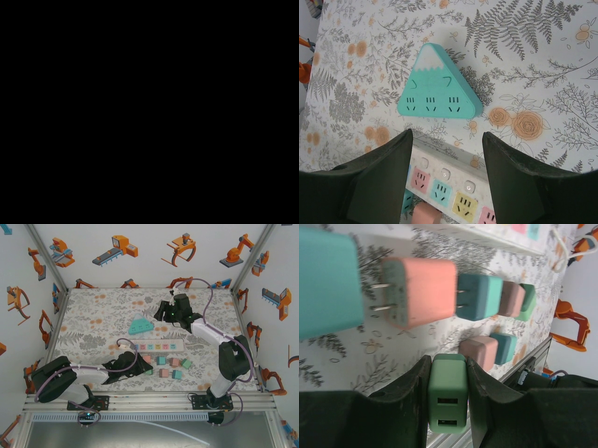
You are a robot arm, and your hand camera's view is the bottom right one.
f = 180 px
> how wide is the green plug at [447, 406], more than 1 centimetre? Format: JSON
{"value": true}
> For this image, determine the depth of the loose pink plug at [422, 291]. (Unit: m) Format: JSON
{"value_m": 0.107}
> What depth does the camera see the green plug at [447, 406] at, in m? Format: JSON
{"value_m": 0.111}
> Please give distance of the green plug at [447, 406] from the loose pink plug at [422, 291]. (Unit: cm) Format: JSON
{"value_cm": 7.0}
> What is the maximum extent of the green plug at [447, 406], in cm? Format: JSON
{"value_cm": 5.5}
